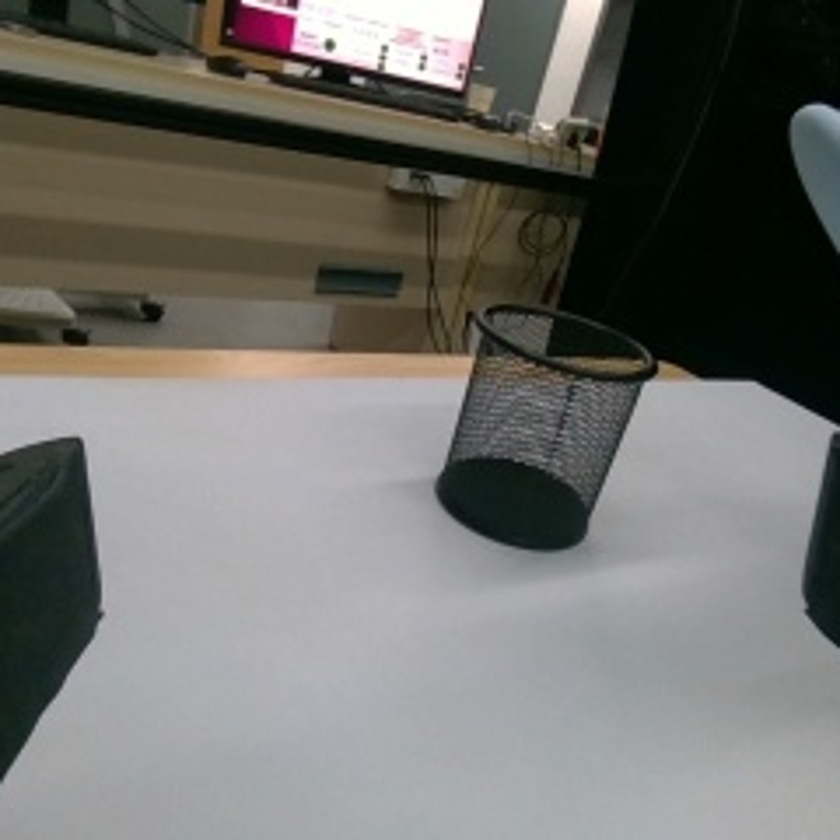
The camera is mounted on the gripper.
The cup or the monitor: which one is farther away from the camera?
monitor
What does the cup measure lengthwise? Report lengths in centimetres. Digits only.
12.8
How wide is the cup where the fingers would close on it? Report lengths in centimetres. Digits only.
7.6
